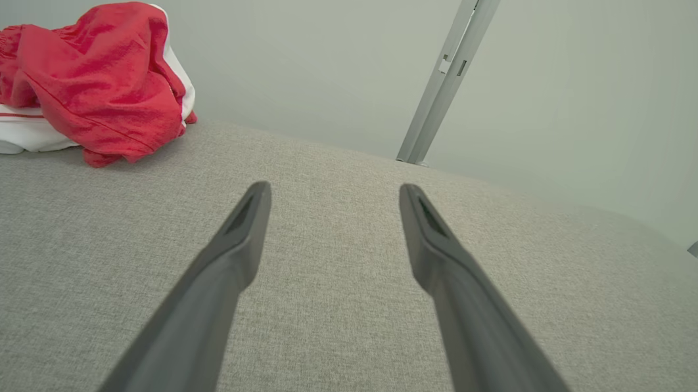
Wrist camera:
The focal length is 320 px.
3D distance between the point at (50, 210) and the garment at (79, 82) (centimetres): 11
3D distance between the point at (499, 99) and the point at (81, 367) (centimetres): 84
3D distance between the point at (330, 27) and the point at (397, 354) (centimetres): 61
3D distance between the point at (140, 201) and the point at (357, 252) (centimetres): 19
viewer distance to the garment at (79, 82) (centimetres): 24
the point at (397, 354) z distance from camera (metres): 0.22
